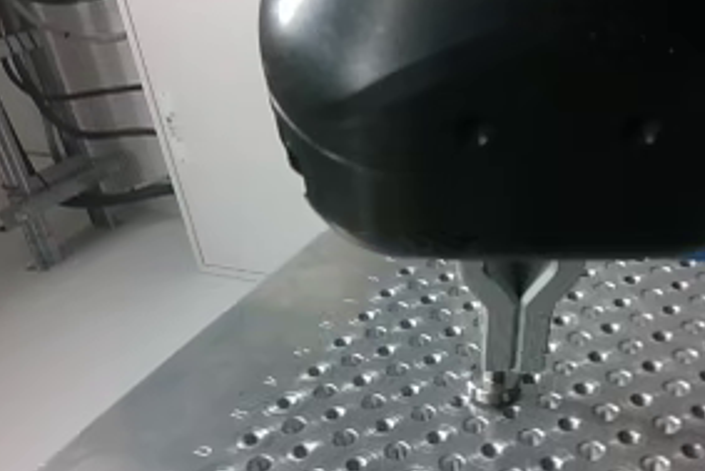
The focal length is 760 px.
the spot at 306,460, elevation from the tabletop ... 0 millimeters
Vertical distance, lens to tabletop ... 173 millimeters
